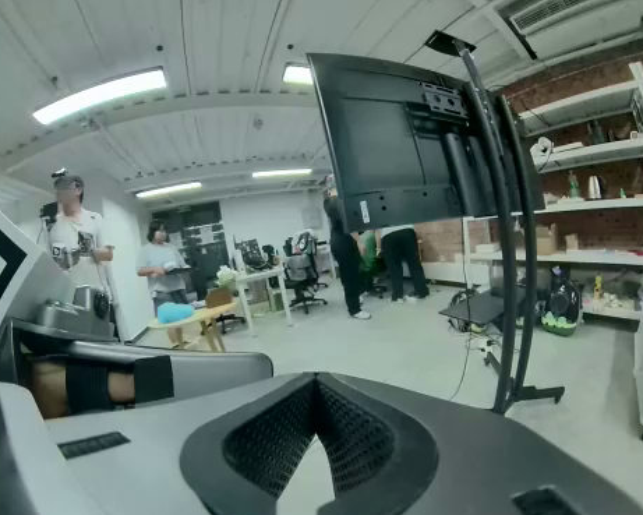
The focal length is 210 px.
The spot at pixel (299,154) appears at a camera distance of 4.27 m.
Between the spot at pixel (250,409) and the spot at pixel (455,236), the one more in the foreground is the spot at pixel (250,409).
From the spot at pixel (187,173) to the spot at pixel (271,348) it is 3.67 m.
The camera is separated from the spot at pixel (187,173) by 3.61 m.
The photo places the spot at pixel (271,348) at a depth of 2.11 m.
Between the spot at pixel (377,246) and the spot at pixel (297,151), the one lying at greater depth is the spot at pixel (297,151).
